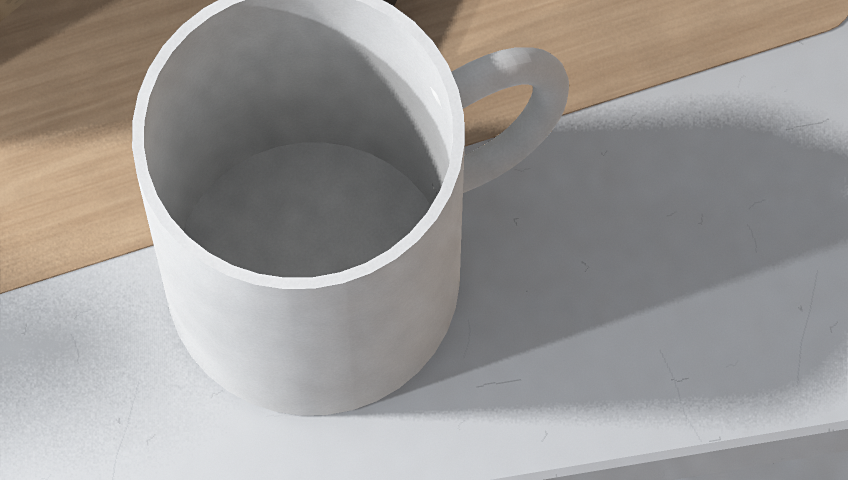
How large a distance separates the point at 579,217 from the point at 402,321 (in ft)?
0.305

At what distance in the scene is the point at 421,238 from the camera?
2.564 ft

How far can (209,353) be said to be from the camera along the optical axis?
0.859m

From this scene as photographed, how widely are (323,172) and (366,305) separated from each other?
0.109 meters

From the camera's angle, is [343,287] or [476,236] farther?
[476,236]

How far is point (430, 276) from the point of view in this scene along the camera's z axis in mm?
818

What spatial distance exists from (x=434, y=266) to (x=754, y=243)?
0.126m

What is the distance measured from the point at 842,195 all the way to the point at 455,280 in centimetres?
12.2

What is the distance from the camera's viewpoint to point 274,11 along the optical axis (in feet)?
2.670

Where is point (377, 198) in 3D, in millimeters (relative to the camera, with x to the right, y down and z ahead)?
(-13, -12, 898)

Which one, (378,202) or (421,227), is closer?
(421,227)

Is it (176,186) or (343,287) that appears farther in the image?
(176,186)

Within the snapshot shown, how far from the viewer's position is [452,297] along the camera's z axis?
2.860 ft

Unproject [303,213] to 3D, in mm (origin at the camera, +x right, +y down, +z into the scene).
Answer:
(-35, -8, 896)

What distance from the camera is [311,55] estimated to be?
84.3 cm

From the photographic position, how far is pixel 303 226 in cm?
89.5

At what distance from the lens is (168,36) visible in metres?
0.920
